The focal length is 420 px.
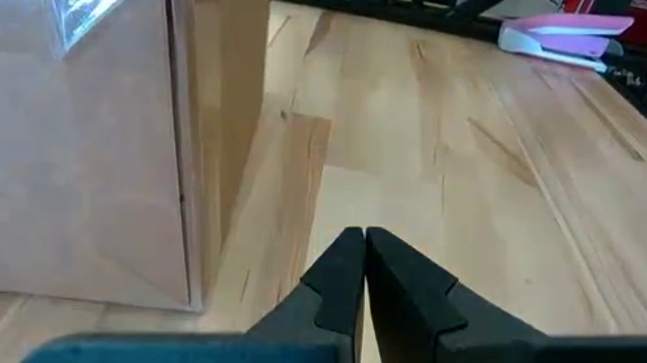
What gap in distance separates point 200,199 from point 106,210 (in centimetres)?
3.8

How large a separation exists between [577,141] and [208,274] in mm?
377

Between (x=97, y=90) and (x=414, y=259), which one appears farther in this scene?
(x=97, y=90)

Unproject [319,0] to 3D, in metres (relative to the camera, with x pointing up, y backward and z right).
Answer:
(0.281, -0.648, -0.006)

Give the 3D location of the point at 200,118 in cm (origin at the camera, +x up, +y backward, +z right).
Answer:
(2.4, -15.7, -4.6)

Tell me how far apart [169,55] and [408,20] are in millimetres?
578

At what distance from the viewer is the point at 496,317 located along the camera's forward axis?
0.06m

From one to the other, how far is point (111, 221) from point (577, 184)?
1.125ft

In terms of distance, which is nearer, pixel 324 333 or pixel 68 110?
pixel 324 333

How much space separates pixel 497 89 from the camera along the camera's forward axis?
19.25 inches

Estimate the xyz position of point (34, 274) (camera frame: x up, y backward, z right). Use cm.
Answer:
(-4.2, -19.3, -13.2)

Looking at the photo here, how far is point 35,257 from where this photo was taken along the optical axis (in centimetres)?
18.7

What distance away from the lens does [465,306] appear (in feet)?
0.21

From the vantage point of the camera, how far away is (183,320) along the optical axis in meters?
0.20

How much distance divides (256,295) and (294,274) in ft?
0.09

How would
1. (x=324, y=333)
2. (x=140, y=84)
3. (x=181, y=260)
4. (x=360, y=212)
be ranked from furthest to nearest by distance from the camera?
(x=360, y=212) > (x=181, y=260) > (x=140, y=84) > (x=324, y=333)

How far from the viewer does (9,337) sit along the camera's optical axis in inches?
7.26

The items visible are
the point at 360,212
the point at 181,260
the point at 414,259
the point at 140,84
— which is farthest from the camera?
the point at 360,212

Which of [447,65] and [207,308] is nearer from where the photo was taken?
[207,308]

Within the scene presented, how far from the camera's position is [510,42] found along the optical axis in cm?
61.8

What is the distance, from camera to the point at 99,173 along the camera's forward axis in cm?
16.0

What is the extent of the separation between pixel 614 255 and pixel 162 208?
0.934 ft

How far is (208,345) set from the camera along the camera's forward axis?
35 mm
